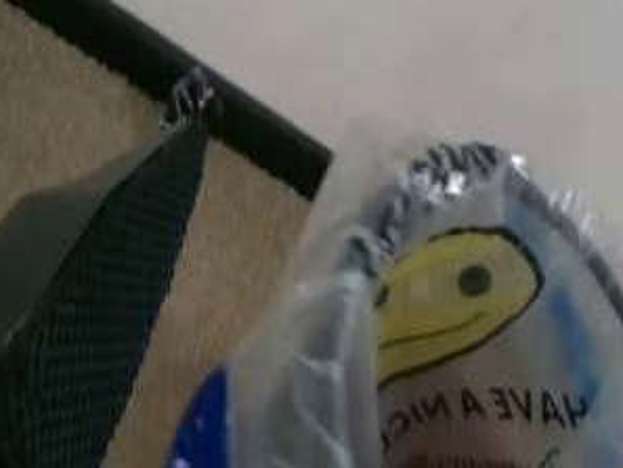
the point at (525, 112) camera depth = 53 centimeters
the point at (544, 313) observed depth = 37 centimeters
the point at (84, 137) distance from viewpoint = 55 centimeters
